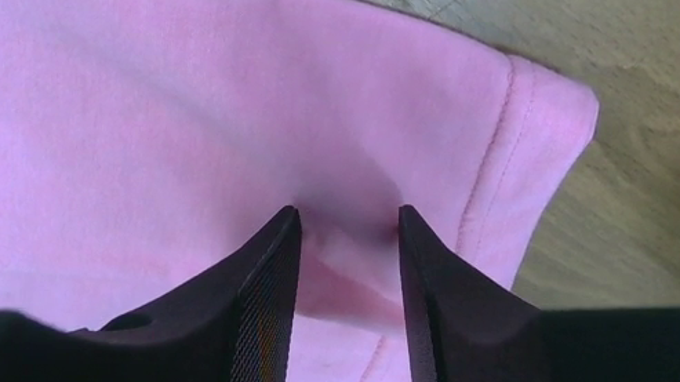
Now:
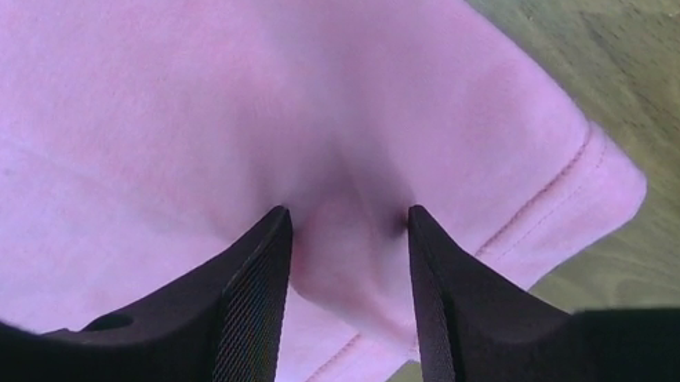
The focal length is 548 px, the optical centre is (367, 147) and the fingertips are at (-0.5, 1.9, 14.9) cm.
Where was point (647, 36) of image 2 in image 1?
[604, 87]
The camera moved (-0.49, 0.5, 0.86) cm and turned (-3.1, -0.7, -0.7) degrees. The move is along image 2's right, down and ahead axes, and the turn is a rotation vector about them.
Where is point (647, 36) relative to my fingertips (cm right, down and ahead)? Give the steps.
In image 1: (604, 87)
Lens distortion: small
With the camera's turn undone = (604, 87) rotated by (3.1, 0.7, 0.7) degrees = (615, 59)
Parallax in x = 615 − 647 = -32 px
Pixels from centre = 615 − 367 = 248 px
Depth = (focal length × move right − pixels from centre × move ahead) ÷ parallax = (548 × (-0.49) − 248 × 0.86) ÷ (-32) = (-268.52 − 213.28) ÷ (-32) = -481.8 ÷ (-32) = 15.1 cm
Right of the camera = (x − centre x) × depth ÷ focal length = (647 − 367) × 15.1 ÷ 548 = 7.7 cm
Down from the camera = (y − centre y) × depth ÷ focal length = (36 − 147) × 15.1 ÷ 548 = -3.1 cm
From the fingertips = (right, down, depth) − fingertips = (7.7, -3.1, 15.1) − (-0.5, 1.9, 14.9) = (8.2, -5.0, 0.2) cm
Between the fingers? no
